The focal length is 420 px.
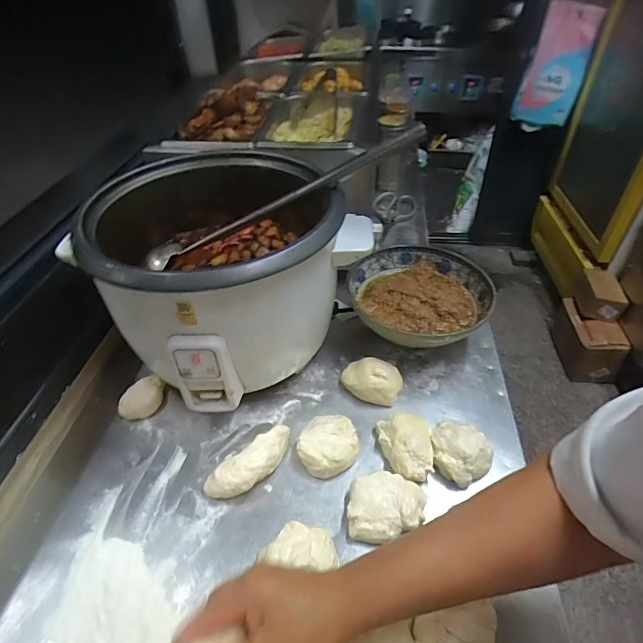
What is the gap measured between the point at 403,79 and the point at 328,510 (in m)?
2.532

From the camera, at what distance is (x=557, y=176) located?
206.1cm

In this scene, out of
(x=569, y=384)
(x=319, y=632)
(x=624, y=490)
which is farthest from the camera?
(x=569, y=384)

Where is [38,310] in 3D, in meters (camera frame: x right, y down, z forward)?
(-0.397, -0.015, 0.596)

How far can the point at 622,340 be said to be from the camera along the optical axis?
1.539 metres

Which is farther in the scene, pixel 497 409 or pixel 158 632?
pixel 497 409

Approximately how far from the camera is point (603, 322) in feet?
5.233

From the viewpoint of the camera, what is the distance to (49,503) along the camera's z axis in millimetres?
511

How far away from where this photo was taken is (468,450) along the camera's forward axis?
0.500 metres

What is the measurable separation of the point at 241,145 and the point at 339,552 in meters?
0.564

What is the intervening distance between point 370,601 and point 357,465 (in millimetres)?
223

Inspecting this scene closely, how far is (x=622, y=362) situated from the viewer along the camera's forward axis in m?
1.555

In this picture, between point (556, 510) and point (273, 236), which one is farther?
point (273, 236)

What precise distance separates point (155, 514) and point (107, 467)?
10.3 cm

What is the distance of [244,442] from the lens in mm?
553

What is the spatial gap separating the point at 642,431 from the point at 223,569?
1.322 ft

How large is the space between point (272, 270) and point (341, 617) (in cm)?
29.8

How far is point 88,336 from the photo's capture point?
602 millimetres

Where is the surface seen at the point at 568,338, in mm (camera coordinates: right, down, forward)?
(1004, 70, 1723)

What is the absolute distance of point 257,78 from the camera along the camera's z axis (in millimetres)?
1024

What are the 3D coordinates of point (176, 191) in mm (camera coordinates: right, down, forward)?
(-217, -195, 636)

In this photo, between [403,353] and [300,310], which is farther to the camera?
[403,353]

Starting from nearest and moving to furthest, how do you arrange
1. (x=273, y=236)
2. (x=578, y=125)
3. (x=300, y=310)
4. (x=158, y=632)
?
(x=158, y=632), (x=300, y=310), (x=273, y=236), (x=578, y=125)
